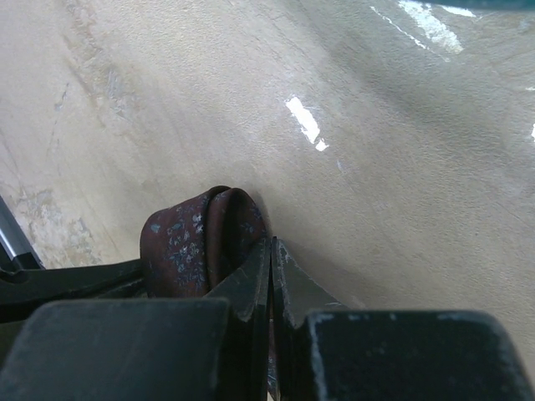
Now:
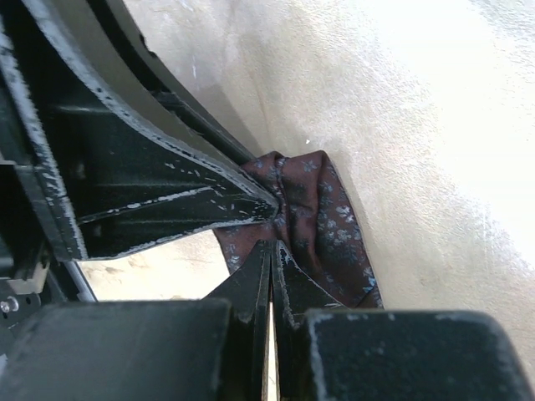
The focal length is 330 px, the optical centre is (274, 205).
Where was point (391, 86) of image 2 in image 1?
[327, 187]
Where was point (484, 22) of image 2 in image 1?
[402, 118]
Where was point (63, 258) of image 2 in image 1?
moved
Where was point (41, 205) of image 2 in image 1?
out of view
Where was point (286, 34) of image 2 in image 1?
[223, 146]
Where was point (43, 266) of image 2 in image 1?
moved
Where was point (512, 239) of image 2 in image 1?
hidden
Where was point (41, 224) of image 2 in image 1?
out of view
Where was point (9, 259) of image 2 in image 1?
out of view
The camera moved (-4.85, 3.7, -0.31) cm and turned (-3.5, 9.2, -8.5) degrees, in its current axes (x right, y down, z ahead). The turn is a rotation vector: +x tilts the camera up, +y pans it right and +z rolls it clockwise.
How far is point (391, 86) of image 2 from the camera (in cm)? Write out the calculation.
Same point in image 1: (327, 187)
Lens distortion: small
Without the rotation = (327, 187) rotated by (3.5, -9.2, 8.5) degrees = (277, 171)
Disparity in x = 277 − 391 = -114 px
Pixels from centre = 277 − 274 = 3 px
Depth = (focal length × move right − pixels from centre × move ahead) ÷ disparity = (330 × (-4.85) − 3 × (-0.31)) ÷ (-114) = (-1600.5 − (-0.93)) ÷ (-114) = -1599.57 ÷ (-114) = 14.0 cm
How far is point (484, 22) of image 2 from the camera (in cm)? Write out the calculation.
Same point in image 1: (402, 118)
Lens distortion: small
Without the rotation = (402, 118) rotated by (3.5, -9.2, 8.5) degrees = (358, 117)
Disparity in x = 358 − 484 = -126 px
Pixels from centre = 358 − 274 = 84 px
Depth = (focal length × move right − pixels from centre × move ahead) ÷ disparity = (330 × (-4.85) − 84 × (-0.31)) ÷ (-126) = (-1600.5 − (-26.04)) ÷ (-126) = -1574.46 ÷ (-126) = 12.5 cm
